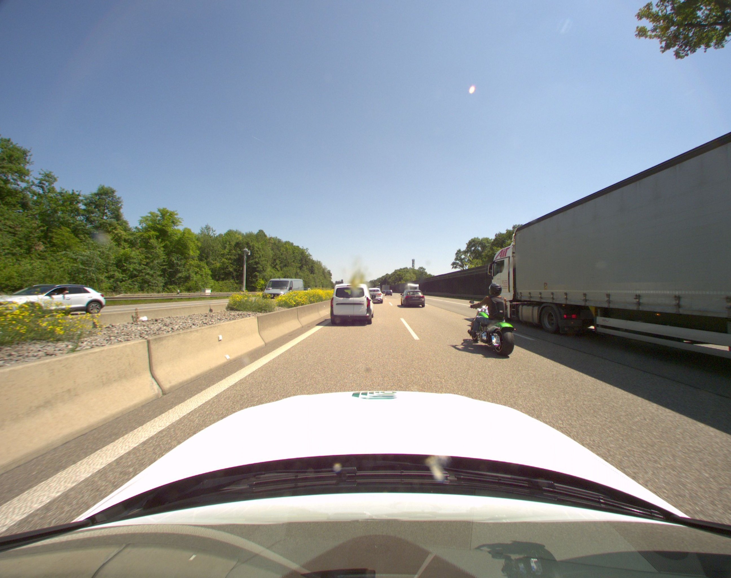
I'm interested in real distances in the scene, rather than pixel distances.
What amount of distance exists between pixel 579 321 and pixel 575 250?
2.19 meters

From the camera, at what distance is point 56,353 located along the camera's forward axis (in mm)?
3625

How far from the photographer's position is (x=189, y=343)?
4.80 metres

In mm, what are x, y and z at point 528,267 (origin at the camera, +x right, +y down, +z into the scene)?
(6089, -737, 10584)

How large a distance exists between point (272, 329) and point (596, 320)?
9.95 metres

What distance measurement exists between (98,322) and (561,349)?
9.71 meters

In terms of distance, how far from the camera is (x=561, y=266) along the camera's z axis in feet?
28.4

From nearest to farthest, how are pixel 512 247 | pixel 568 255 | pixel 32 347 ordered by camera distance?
1. pixel 32 347
2. pixel 568 255
3. pixel 512 247

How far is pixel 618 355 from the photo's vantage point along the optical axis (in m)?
6.24

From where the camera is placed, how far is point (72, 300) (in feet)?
43.9

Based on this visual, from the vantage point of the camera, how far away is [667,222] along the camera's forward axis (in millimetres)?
5409

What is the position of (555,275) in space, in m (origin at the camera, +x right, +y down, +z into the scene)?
(6.01, -0.40, 8.88)

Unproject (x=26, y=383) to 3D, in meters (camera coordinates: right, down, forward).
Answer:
(-3.24, 0.89, 2.58)

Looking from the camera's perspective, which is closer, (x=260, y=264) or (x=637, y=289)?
(x=637, y=289)

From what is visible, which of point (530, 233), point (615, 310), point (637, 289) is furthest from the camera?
point (530, 233)

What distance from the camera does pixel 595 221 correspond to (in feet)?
23.8

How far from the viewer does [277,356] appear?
21.1 ft

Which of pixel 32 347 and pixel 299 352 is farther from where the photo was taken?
pixel 299 352

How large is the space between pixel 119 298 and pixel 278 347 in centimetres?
1477

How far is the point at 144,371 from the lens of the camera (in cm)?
386

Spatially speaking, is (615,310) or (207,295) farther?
(207,295)

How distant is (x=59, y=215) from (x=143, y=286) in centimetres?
1878

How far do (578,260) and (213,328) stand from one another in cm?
959
